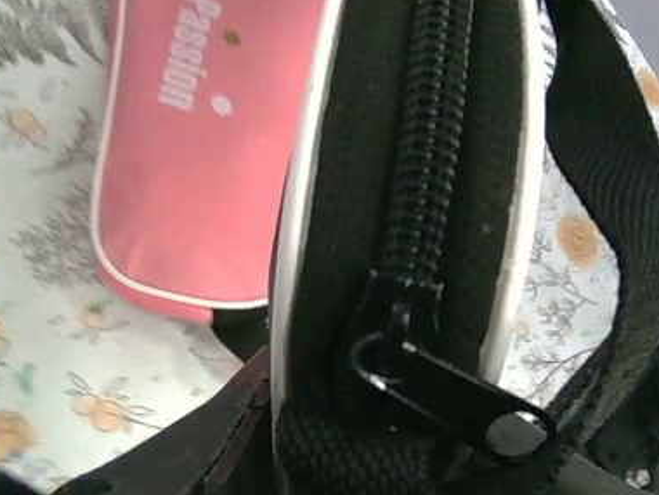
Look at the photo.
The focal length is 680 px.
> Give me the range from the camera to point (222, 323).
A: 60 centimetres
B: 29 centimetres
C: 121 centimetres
B
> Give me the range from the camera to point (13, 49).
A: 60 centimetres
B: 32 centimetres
B
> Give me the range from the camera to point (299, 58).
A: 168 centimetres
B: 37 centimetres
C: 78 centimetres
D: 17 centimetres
B
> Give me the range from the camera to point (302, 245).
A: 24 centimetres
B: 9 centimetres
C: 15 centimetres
B
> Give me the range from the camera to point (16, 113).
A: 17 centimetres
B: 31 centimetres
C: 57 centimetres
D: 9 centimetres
B
